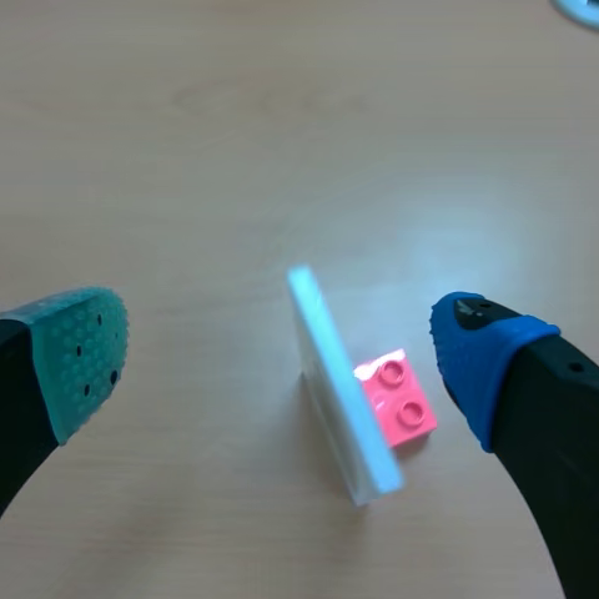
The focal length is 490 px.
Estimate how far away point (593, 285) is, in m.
0.234
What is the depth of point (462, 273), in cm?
23.6
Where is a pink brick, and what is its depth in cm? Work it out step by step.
Pixel: (401, 401)
Endpoints: (378, 359), (415, 438)
Apparent span = sqrt((415 - 378)^2 + (438 - 359)^2) = 87 px
Actual span: about 3.5 cm
Distance from the camera = focal length * actual span / apparent span = 490 * 3.5 / 87 = 19.7 cm
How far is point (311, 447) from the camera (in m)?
0.202
